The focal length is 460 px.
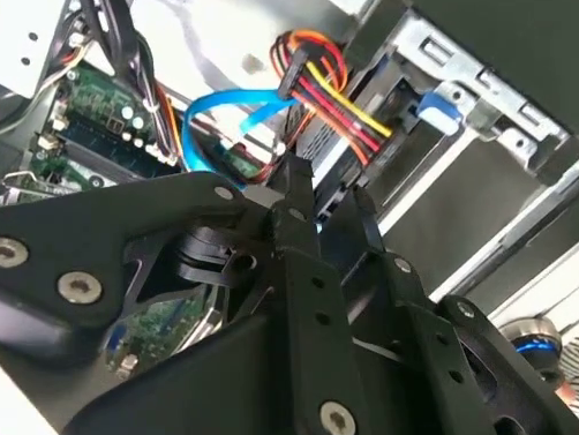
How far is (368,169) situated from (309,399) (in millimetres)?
137

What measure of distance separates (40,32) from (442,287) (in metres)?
0.197

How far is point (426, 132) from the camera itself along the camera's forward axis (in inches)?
7.48

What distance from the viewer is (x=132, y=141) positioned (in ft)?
1.100

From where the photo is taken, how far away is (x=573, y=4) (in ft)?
0.469

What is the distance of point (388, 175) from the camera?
202 mm

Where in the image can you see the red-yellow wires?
(330, 80)

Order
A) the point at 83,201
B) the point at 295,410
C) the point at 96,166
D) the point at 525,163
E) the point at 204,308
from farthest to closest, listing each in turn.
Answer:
the point at 204,308 > the point at 96,166 > the point at 525,163 > the point at 83,201 > the point at 295,410

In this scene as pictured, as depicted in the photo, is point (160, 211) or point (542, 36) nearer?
point (160, 211)

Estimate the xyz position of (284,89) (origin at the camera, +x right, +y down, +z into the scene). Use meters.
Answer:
(-0.002, -0.051, 0.184)

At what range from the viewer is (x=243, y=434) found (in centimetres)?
6.3

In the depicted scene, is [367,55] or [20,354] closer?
[20,354]

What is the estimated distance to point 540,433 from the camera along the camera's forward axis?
0.295 ft

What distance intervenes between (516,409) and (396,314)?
3.2cm

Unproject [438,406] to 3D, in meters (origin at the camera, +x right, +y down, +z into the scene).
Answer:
(0.025, 0.031, 0.075)

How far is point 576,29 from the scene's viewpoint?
0.482 ft

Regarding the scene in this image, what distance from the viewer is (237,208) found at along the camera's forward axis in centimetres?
11.4

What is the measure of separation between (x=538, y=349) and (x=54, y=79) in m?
0.479
